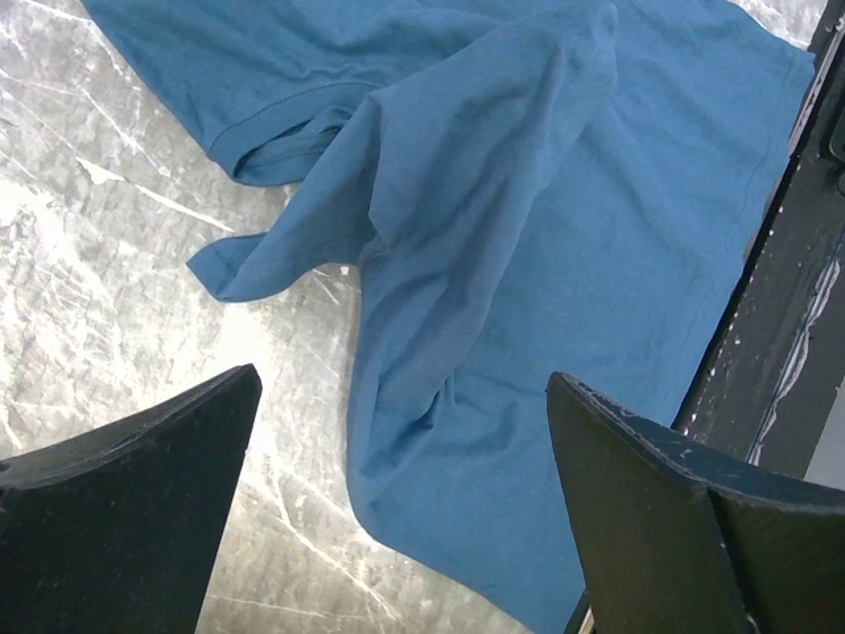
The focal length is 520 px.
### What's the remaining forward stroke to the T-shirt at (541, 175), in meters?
0.13 metres.

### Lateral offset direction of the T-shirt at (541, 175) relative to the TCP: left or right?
Right, as far as I can tell.

